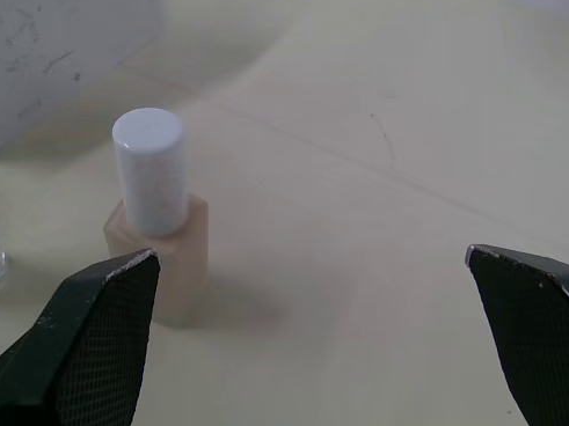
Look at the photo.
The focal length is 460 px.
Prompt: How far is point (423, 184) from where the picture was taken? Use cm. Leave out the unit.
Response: 31.0

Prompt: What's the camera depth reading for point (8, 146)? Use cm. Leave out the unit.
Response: 27.8

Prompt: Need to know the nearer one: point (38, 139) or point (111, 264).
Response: point (111, 264)

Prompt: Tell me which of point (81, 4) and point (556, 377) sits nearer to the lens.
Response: point (556, 377)

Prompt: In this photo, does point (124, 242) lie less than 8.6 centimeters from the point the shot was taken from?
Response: No.

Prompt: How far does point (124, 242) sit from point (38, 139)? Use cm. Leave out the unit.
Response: 15.8

